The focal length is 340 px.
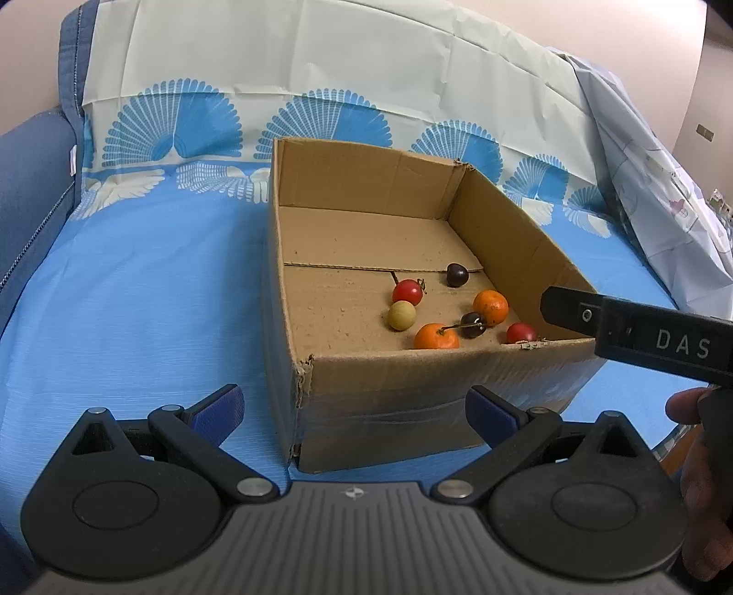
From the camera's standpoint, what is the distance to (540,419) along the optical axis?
0.085 metres

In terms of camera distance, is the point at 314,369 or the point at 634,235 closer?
the point at 314,369

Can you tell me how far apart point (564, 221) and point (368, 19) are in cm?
67.7

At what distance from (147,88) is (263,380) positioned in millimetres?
553

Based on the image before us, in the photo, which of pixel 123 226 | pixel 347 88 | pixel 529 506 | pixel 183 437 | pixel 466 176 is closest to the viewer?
pixel 529 506

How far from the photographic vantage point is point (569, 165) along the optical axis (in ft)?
2.616

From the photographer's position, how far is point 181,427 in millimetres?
79

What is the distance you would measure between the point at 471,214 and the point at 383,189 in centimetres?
13.2

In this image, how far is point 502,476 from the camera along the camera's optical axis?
6.2 centimetres

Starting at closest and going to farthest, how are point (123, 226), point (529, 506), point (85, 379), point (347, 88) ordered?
point (529, 506), point (85, 379), point (123, 226), point (347, 88)

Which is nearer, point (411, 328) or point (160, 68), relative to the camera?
point (411, 328)

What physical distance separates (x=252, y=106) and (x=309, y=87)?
0.112 meters

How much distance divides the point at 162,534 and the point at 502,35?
93.9cm

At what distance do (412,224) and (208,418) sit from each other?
443 millimetres

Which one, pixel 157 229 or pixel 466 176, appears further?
pixel 466 176

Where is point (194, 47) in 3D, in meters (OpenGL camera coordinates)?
(-0.288, 0.460, -0.419)

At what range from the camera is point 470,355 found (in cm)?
17.6

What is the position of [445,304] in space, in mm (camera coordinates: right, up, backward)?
(100, 3, -376)

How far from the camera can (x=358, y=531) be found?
0.160ft

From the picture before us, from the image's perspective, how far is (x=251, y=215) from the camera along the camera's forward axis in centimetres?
47.4

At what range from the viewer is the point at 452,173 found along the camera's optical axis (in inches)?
18.24

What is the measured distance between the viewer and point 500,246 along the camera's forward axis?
0.408m

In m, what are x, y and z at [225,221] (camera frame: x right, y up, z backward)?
(-0.189, 0.122, -0.453)
